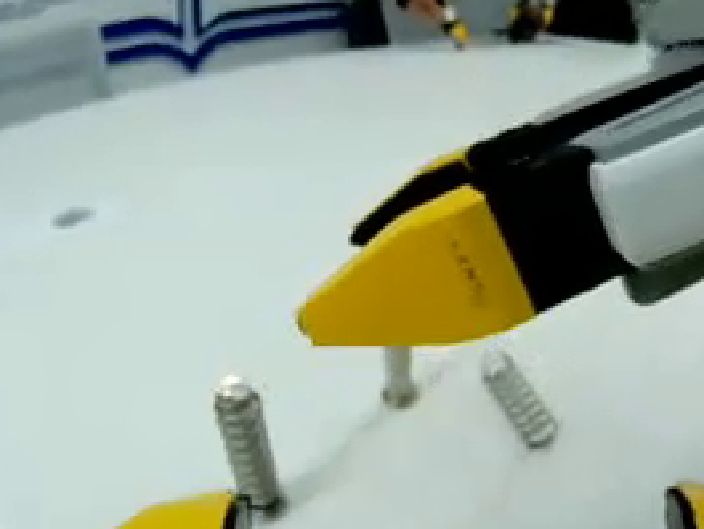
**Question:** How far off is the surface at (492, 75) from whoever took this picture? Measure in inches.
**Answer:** 37.0

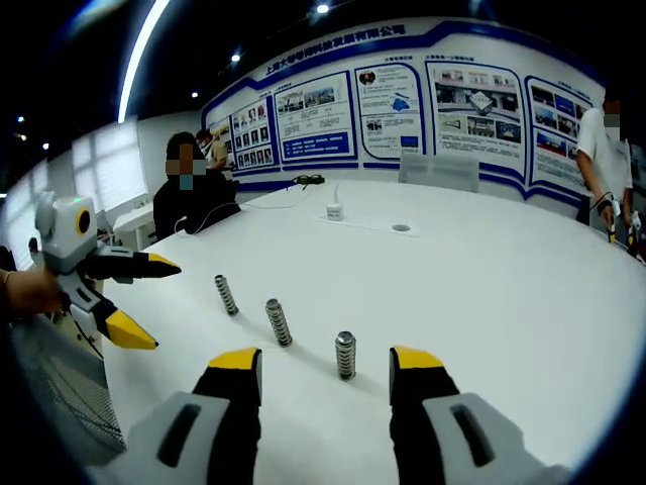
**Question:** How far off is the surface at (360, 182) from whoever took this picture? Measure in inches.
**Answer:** 41.1

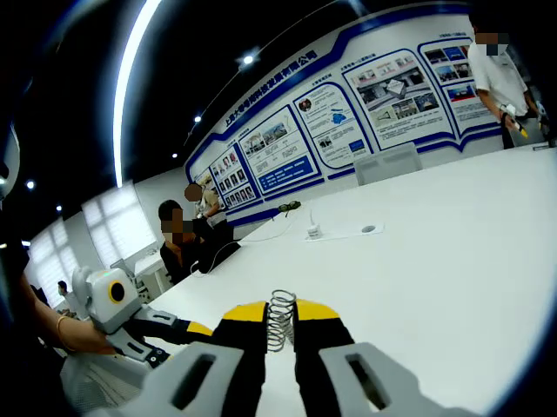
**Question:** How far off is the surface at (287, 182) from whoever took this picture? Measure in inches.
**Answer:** 108.3

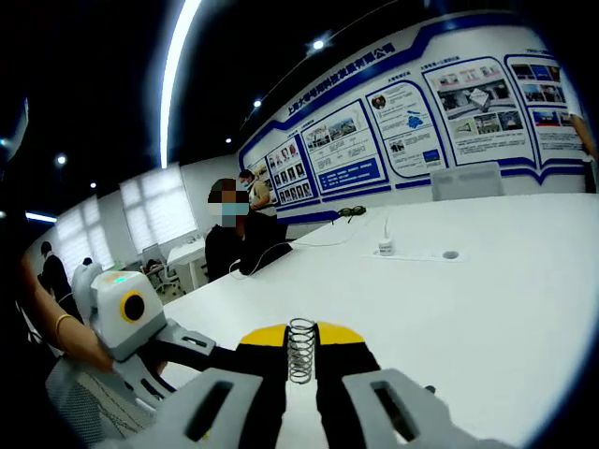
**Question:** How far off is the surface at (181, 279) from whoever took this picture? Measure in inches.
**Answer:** 92.9

